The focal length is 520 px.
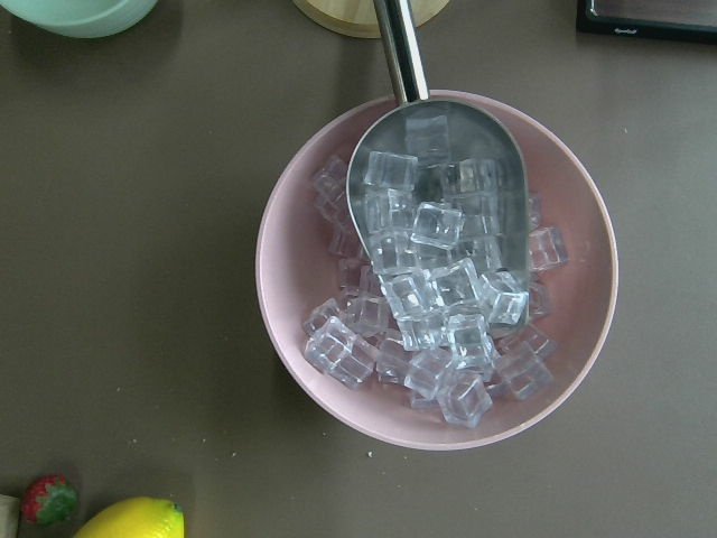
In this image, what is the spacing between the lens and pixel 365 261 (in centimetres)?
34.8

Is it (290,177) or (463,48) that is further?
(463,48)

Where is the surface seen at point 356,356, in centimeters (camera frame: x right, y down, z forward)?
(-0.2, 5.5, 31.8)

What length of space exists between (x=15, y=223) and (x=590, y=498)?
0.470 m

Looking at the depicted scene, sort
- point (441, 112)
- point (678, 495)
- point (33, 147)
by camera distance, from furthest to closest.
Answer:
point (33, 147)
point (678, 495)
point (441, 112)

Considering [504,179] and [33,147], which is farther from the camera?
[33,147]

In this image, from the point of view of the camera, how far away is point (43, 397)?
383 millimetres

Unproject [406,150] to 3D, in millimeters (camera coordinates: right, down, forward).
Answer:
(27, -67, 300)

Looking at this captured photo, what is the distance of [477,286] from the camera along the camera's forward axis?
0.945ft

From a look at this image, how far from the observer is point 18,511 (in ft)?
1.227

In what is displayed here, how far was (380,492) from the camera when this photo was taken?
1.218 feet

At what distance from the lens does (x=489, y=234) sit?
0.296 meters

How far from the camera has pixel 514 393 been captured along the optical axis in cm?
30.1

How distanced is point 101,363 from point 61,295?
6.0cm

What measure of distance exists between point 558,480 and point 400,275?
203 millimetres

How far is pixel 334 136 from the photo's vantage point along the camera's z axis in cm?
30.1

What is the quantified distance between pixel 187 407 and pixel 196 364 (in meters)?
0.031

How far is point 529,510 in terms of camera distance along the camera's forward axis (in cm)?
36.8

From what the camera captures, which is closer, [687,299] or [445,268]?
[445,268]

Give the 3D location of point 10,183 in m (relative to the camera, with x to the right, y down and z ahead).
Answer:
(-0.268, -0.064, 0.396)

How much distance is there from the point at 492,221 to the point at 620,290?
14.6 cm

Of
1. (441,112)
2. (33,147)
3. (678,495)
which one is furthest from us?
(33,147)

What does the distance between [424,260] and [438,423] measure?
0.319ft
